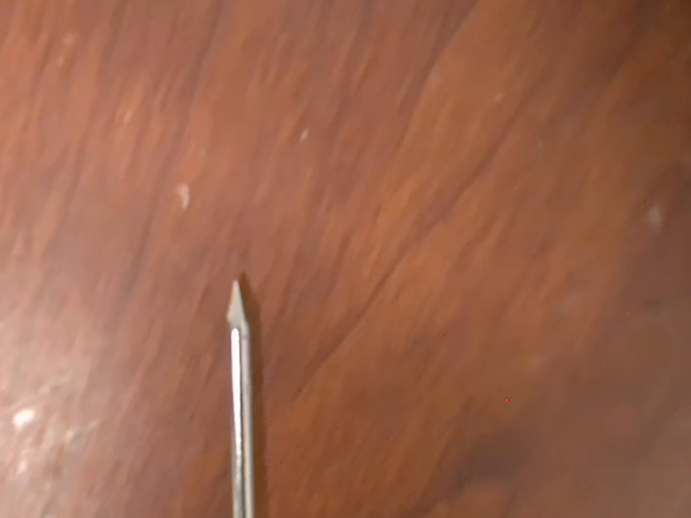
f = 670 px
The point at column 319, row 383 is zero centimetres above the work surface.
